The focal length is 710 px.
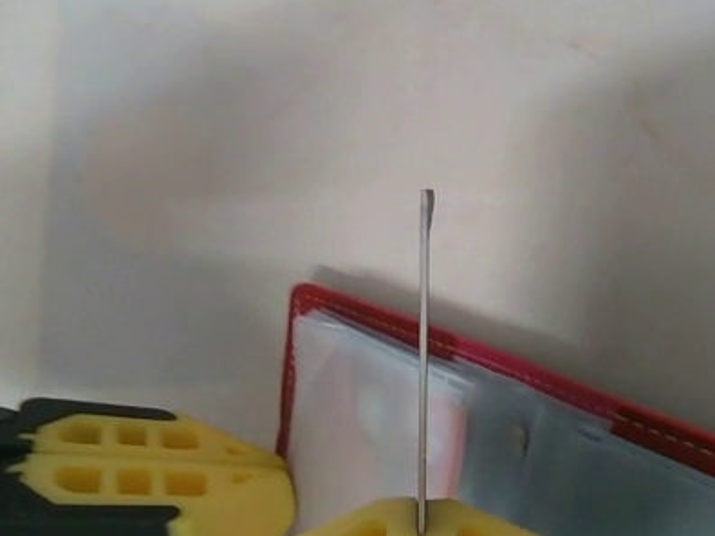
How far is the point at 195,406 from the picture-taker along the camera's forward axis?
0.248 m

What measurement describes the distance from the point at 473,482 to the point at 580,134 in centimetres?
7.8

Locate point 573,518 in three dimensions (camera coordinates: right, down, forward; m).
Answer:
(0.043, 0.050, 0.136)

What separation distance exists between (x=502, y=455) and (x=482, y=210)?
5.5 centimetres

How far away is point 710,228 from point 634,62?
0.037 metres

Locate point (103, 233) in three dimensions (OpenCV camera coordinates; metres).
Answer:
(-0.107, -0.014, 0.312)

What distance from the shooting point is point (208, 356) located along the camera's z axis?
9.60 inches

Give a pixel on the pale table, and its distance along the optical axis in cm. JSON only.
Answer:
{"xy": [654, 67], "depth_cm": 13.2}

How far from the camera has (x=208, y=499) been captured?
0.551 feet

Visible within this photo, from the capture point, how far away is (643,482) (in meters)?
0.126

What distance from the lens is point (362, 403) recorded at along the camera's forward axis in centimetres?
17.2

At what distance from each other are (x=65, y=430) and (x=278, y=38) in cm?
12.9

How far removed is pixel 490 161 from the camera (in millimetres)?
160

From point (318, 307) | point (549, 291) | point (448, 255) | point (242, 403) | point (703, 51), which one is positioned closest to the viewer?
point (703, 51)

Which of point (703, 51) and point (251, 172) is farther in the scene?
point (251, 172)

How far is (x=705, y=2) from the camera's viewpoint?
0.125m

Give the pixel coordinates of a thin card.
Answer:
(423, 356)

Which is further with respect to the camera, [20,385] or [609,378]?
[20,385]

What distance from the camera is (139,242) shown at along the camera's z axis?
0.286 m
